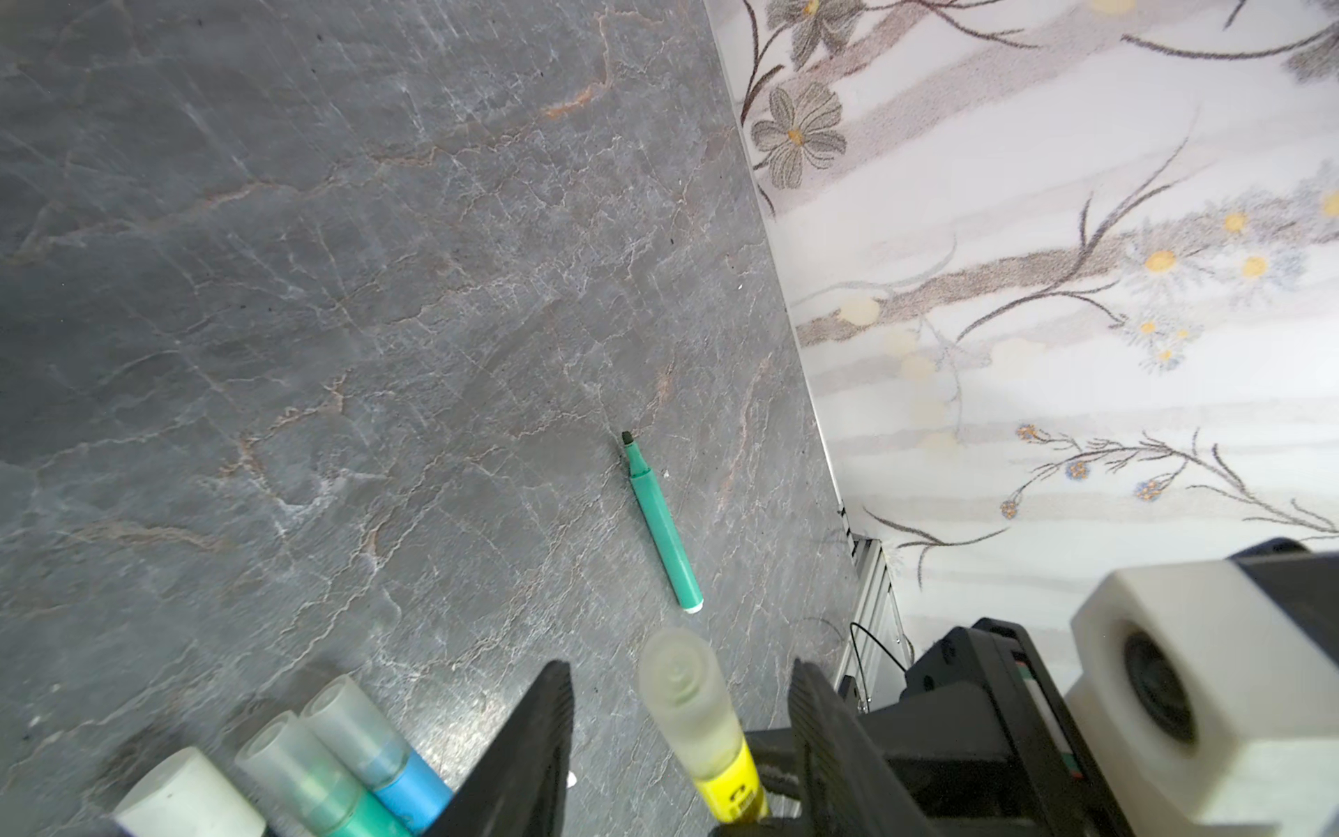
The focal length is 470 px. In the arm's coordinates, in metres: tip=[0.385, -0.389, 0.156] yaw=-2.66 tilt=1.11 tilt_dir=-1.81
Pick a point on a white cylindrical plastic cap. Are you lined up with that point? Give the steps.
White cylindrical plastic cap: pixel (183, 800)
Spot straight below the gripper: (376, 627)
Error right in the image ≈ -0.045 m
Error up in the image ≈ -0.034 m
Image right, in the arm's axes = (cos(yaw), sin(yaw)) = (cos(-2.66), sin(-2.66)) = (-0.886, -0.463)
Image up, in the arm's axes = (-sin(yaw), cos(yaw)) = (0.463, -0.886)
Move = error right · image right + error up · image up = -0.045 · (-0.886, -0.463) + (-0.034) · (0.463, -0.886) = (0.024, 0.051) m
New position = tip + move = (0.385, -0.389) + (0.024, 0.051) = (0.409, -0.338) m
Length of the move = √(0.024² + 0.051²) = 0.056 m
Lined up (within 0.02 m)? 0.056 ≥ 0.02, so no
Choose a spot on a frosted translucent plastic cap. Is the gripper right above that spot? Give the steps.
Frosted translucent plastic cap: pixel (341, 713)
Spot straight below the gripper: (376, 627)
Error right in the image ≈ -0.011 m
Error up in the image ≈ -0.023 m
Image right, in the arm's axes = (cos(yaw), sin(yaw)) = (cos(-2.66), sin(-2.66)) = (-0.886, -0.463)
Image up, in the arm's axes = (-sin(yaw), cos(yaw)) = (0.463, -0.886)
Move = error right · image right + error up · image up = -0.011 · (-0.886, -0.463) + (-0.023) · (0.463, -0.886) = (-0.001, 0.025) m
New position = tip + move = (0.385, -0.389) + (-0.001, 0.025) = (0.384, -0.364) m
Length of the move = √((-0.001)² + 0.025²) = 0.025 m
Lined up (within 0.02 m)? 0.025 ≥ 0.02, so no
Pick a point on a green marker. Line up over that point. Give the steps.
Green marker: pixel (644, 480)
Spot straight below the gripper: (376, 627)
Error right in the image ≈ 0.129 m
Error up in the image ≈ 0.063 m
Image right, in the arm's axes = (cos(yaw), sin(yaw)) = (cos(-2.66), sin(-2.66)) = (-0.886, -0.463)
Image up, in the arm's axes = (-sin(yaw), cos(yaw)) = (0.463, -0.886)
Move = error right · image right + error up · image up = 0.129 · (-0.886, -0.463) + 0.063 · (0.463, -0.886) = (-0.085, -0.116) m
New position = tip + move = (0.385, -0.389) + (-0.085, -0.116) = (0.300, -0.505) m
Length of the move = √((-0.085)² + (-0.116)²) = 0.144 m
Already lined up (within 0.02 m)? 0.144 ≥ 0.02, so no
